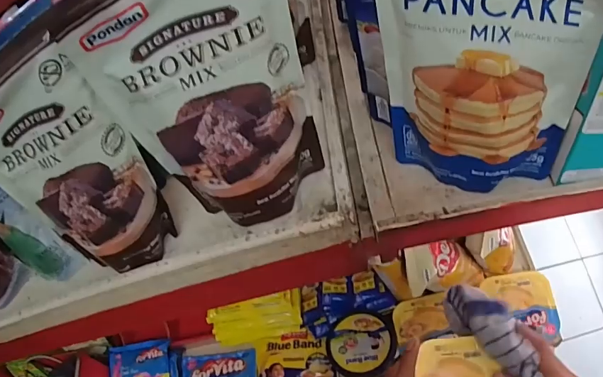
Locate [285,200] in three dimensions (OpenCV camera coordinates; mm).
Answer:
(-11, 8, 285)

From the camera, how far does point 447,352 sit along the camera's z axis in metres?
0.376

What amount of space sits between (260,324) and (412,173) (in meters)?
0.428

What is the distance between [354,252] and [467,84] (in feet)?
0.442

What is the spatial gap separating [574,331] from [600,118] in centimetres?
145.2

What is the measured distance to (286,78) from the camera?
0.809 ft

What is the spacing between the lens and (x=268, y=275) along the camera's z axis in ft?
0.978

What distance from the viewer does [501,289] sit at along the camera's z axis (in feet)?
1.821

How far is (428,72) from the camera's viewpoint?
0.220 m

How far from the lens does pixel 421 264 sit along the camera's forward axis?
0.516 m

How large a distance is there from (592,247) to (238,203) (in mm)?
1633

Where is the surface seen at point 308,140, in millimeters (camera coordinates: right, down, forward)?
(4, -32, 286)

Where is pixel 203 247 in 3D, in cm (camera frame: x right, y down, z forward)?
(-6.7, 3.7, 28.6)

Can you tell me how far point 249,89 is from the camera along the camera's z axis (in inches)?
9.10

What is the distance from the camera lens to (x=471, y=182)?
26.1cm

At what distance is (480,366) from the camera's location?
372 millimetres
